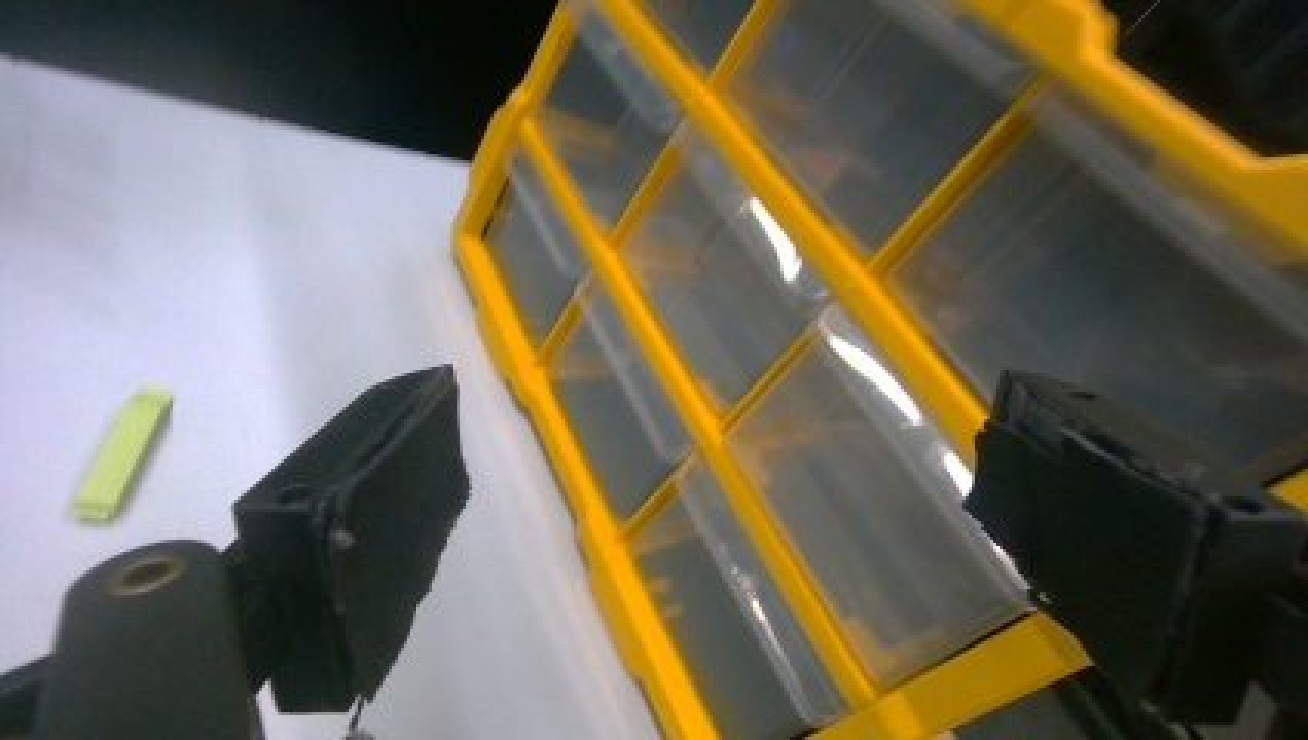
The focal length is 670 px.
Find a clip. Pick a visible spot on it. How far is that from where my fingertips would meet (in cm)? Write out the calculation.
Where the fingertips would meet: pixel (705, 420), depth ~ 11.2 cm
Clip: pixel (121, 451), depth ~ 26.8 cm
Ahead = object depth - fingertip depth = 26.8 - 11.2 = 15.6 cm
Right of the fingertips ~ -22.2 cm
Down from the fingertips ~ 2.4 cm
Total distance = sqrt(ahead**2 + right**2 + down**2) = sqrt(15.6**2 + (-22.2)**2 + 2.4**2) = 27.2 cm
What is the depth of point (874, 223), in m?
0.245
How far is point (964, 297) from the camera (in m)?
0.223
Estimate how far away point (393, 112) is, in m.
0.527
